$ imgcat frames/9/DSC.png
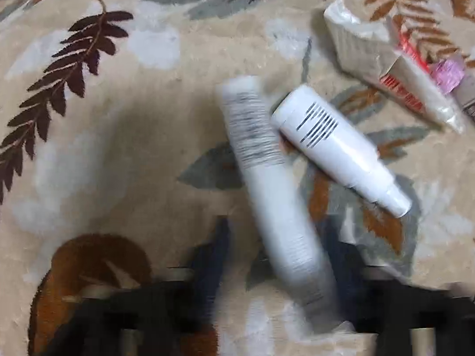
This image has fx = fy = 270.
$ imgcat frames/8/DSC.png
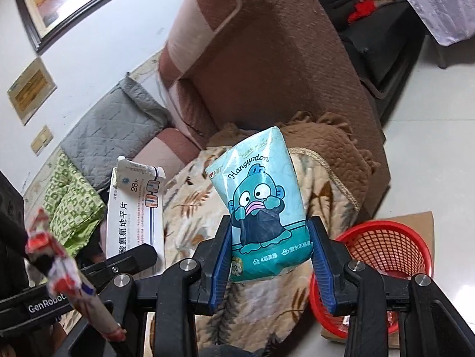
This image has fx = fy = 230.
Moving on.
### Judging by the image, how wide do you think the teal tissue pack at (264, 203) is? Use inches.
1.4 in

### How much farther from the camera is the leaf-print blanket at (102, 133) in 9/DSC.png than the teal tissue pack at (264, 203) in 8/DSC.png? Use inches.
1.3 in

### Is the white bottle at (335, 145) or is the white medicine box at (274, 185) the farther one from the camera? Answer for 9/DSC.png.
the white bottle

